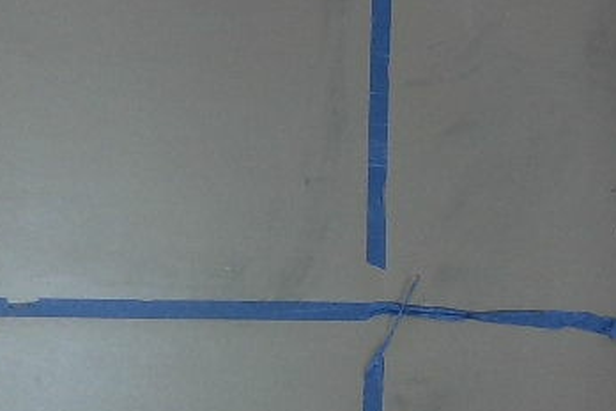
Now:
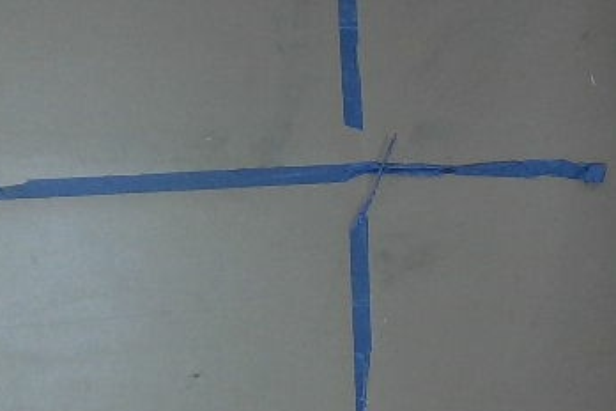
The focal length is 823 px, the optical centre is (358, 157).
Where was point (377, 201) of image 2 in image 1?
[395, 342]
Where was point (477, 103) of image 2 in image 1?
[503, 249]
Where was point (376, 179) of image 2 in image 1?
[395, 320]
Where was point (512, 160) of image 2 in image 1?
[536, 309]
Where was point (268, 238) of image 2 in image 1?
[280, 373]
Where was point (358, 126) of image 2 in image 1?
[380, 265]
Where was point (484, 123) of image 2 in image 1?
[509, 270]
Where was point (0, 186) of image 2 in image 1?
[11, 303]
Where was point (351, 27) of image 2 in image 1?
[380, 165]
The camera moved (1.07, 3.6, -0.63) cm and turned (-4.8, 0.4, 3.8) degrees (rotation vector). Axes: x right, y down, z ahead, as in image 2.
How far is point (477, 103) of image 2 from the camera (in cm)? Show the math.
In image 1: (503, 249)
Lens distortion: small
Without the rotation = (503, 249) rotated by (4.8, -0.4, -3.8) degrees = (500, 170)
Parallax in y = 170 - 103 = 67 px
Pixels from centre = 170 - 157 = 13 px
Depth = (focal length * move down - pixels from centre * move ahead) / parallax = (823 * 3.6 - 13 * (-0.63)) / 67 = (2962.8 - (-8.19)) / 67 = 2970.99 / 67 = 44.3 cm
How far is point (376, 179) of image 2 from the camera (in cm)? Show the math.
In image 1: (395, 320)
Lens distortion: small
Without the rotation = (395, 320) rotated by (4.8, -0.4, -3.8) degrees = (397, 247)
Parallax in y = 247 - 179 = 68 px
Pixels from centre = 247 - 157 = 90 px
Depth = (focal length * move down - pixels from centre * move ahead) / parallax = (823 * 3.6 - 90 * (-0.63)) / 68 = (2962.8 - (-56.7)) / 68 = 3019.5 / 68 = 44.4 cm
